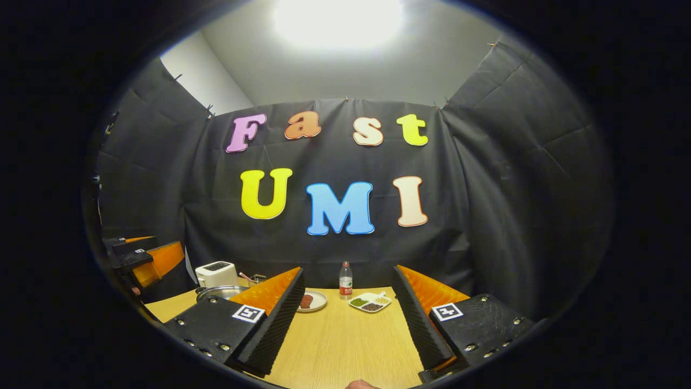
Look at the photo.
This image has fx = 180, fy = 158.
### Tell me the distance between the surface at (215, 160) and the surface at (319, 162).
roughly 729 millimeters

### Which one's further back, the surface at (344, 93) or the surface at (215, 160)?
the surface at (344, 93)

### The surface at (378, 214) vs the surface at (232, 101): is the first one nearer the camera?
yes

### Depth estimate for the surface at (319, 162), please.
roughly 943 millimeters

